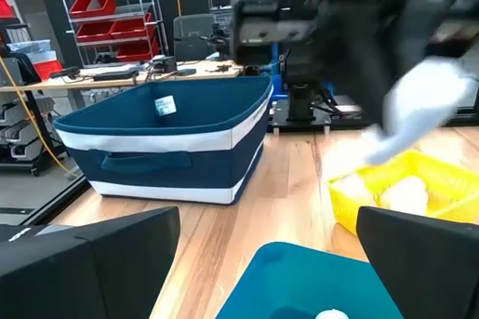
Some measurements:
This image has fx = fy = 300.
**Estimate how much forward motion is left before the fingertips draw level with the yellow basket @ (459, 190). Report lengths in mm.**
Approximately 221 mm.

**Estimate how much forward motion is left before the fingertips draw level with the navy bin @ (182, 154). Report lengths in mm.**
Approximately 267 mm.

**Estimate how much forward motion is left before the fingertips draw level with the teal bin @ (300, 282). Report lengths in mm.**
Approximately 110 mm.

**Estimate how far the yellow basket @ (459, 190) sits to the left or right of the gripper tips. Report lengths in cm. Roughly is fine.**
Looks like 24 cm to the right.

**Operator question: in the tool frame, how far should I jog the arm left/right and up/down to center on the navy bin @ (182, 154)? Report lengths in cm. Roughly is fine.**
It's 9 cm to the left and 6 cm down in the gripper's frame.

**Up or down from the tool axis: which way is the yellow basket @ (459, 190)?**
Shift down.

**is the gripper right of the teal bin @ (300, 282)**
nope

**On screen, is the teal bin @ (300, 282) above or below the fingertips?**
In the picture, the teal bin @ (300, 282) is below the fingertips.

